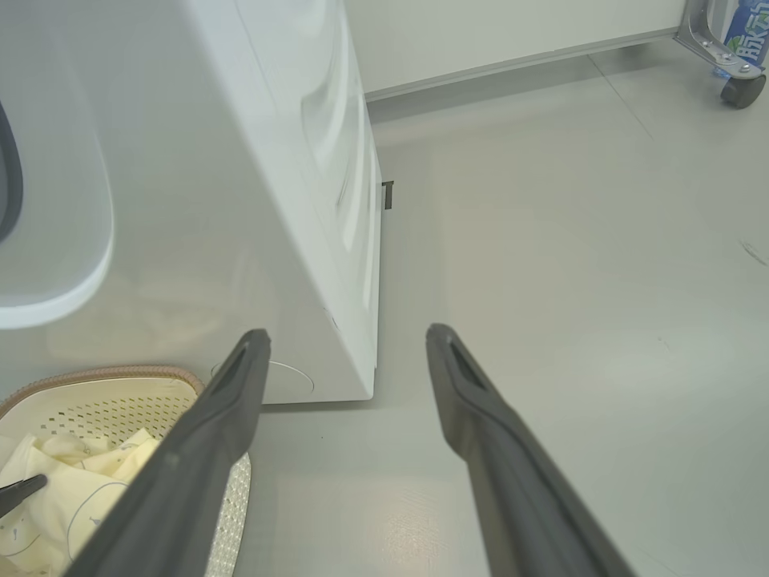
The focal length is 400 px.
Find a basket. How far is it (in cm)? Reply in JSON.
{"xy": [102, 403], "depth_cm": 44.5}
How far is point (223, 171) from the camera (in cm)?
21.3
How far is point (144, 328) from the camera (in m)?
0.347
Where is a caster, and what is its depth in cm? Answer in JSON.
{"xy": [742, 90], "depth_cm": 59.8}
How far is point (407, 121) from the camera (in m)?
0.833
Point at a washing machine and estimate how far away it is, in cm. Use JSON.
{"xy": [109, 171], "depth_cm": 21.7}
